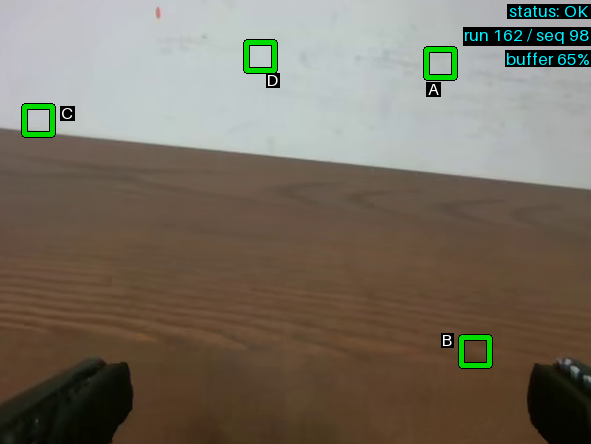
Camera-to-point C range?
It's 62.2 cm away.
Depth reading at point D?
56.0 cm or so.
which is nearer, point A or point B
That would be point B.
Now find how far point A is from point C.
The distance is about 53.3 cm.
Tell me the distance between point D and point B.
Best guess: 42.3 cm.
